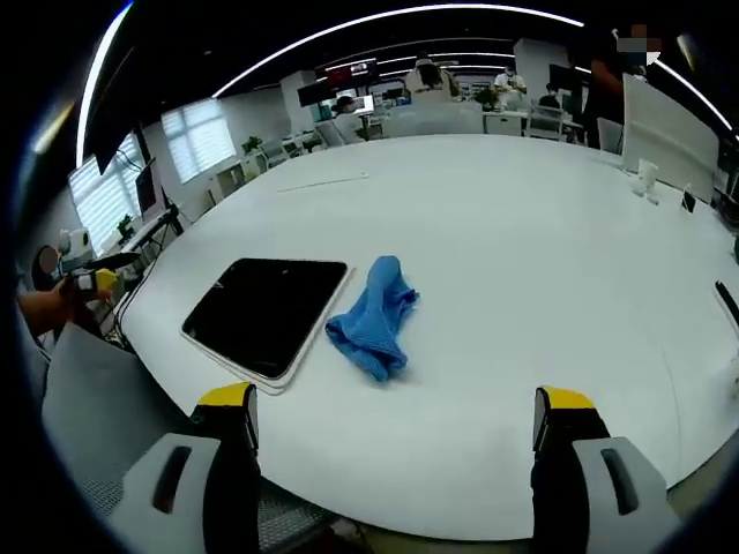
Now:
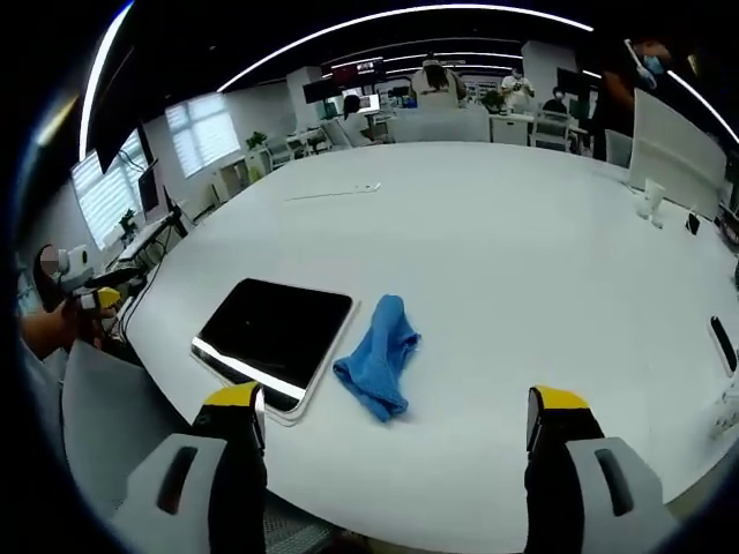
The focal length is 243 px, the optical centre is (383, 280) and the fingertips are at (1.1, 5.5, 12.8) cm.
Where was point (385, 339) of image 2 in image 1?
[380, 294]
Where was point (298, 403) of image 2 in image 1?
[287, 367]
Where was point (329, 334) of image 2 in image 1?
[322, 300]
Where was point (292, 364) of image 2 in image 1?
[283, 330]
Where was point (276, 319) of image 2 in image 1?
[269, 290]
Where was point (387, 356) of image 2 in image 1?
[383, 309]
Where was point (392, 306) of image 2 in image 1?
[387, 265]
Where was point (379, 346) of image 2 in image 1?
[374, 301]
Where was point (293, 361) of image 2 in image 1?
[285, 327]
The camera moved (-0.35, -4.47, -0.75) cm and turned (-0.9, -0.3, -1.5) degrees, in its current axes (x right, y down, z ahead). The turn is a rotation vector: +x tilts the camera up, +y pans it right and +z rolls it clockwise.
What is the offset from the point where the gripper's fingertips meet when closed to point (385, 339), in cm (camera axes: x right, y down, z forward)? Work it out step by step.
Match in image 1: (380, 294)
Lens distortion: small
Without the rotation = (380, 294) rotated by (0.9, 0.3, 1.5) degrees = (381, 290)
Disparity in y = 290 - 339 = -49 px
Pixels from centre = 290 - 280 = 10 px
Depth = (focal length × move down - pixels from centre × move ahead) / disparity = (243 × (-4.47) - 10 × (-0.75)) / (-49) = (-1086.21 - (-7.5)) / (-49) = -1078.71 / (-49) = 22.0 cm
Right of the camera = (x - centre x) × depth / focal length = (385 - 383) × 22.0 / 243 = 0.2 cm
Down from the camera = (y - centre y) × depth / focal length = (339 - 280) × 22.0 / 243 = 5.3 cm
From the fingertips = (right, down, depth) - fingertips = (0.2, 5.3, 22.0) - (1.1, 5.5, 12.8) = (-0.9, -0.2, 9.2) cm
Between the fingers? no
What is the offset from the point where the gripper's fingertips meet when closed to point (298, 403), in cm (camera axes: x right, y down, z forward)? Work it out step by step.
Match in image 1: (287, 367)
Lens distortion: too large to triangulate
Depth ≈ 19.6 cm
Right of the camera ≈ -7.9 cm
Down from the camera ≈ 11.5 cm
From the fingertips = (right, down, depth) - fingertips = (-7.9, 11.5, 19.6) - (1.1, 5.5, 12.8) = (-9.0, 6.0, 6.8) cm
Between the fingers? no
